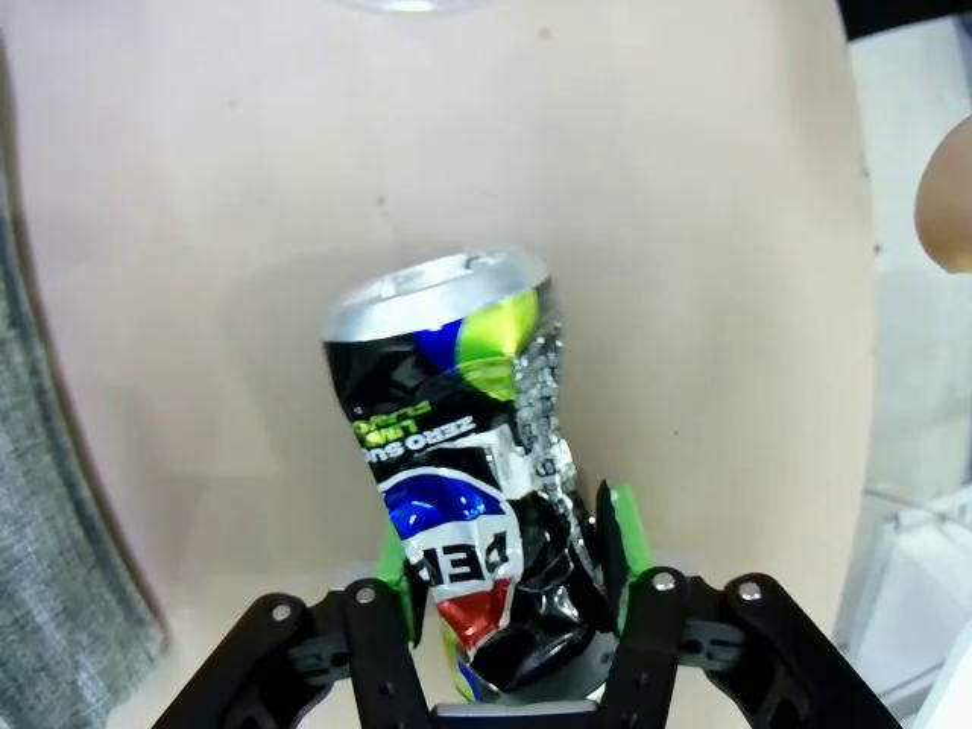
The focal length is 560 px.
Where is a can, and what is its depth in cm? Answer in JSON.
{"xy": [444, 348], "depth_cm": 9.8}
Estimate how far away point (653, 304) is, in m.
0.145
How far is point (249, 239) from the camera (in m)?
0.142
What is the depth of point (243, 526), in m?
0.166
